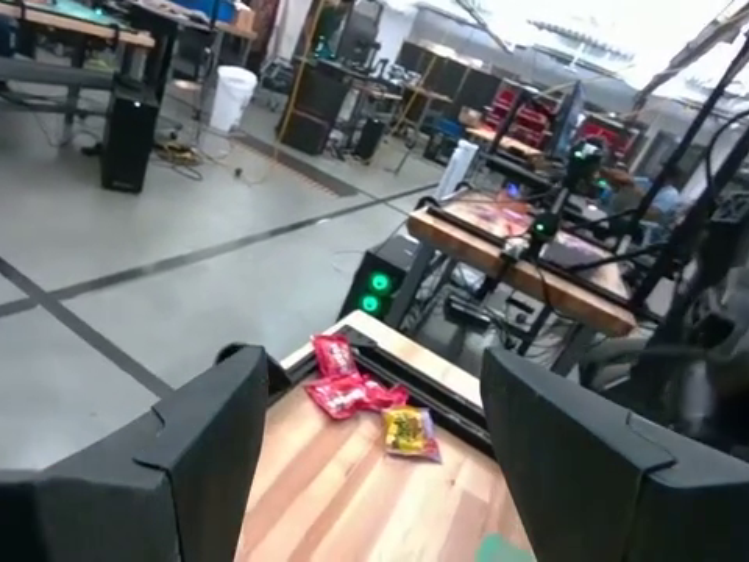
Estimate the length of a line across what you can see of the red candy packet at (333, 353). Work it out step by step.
Real span: about 5.8 cm
Edge pixels: (329, 337), (339, 374)
Span in pixels = sqrt((339 - 329)^2 + (374 - 337)^2) = 38 px
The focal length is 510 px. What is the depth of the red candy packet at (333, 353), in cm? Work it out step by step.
Distance from the camera = focal length * real span / span in pixels = 510 * 5.8 / 38 = 77.8 cm
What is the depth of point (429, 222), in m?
1.750
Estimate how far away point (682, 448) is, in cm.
6.5
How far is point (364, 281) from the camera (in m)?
2.370
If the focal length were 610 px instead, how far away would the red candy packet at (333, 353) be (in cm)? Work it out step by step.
Distance from the camera = focal length * real span / span in pixels = 610 * 5.8 / 38 = 93.1 cm
